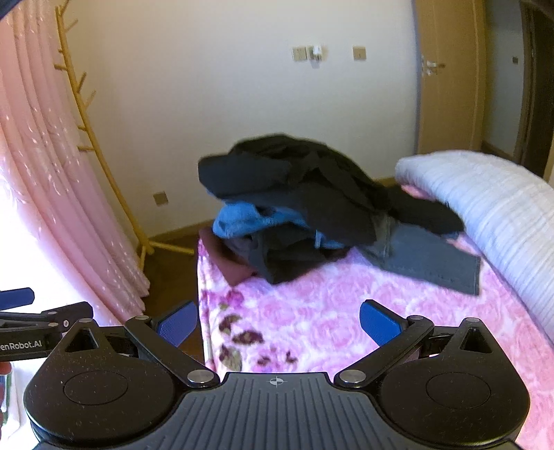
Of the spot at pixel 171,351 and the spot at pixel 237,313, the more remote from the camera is the spot at pixel 237,313.
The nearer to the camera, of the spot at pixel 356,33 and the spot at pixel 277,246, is the spot at pixel 277,246.
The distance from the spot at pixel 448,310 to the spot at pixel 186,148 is 1.294 m.
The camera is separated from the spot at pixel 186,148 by 1.229 m.
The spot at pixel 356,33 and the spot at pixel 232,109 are 0.757 m apart.
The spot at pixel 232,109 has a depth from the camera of 1.144 m.
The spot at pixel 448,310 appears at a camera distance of 0.464 m.
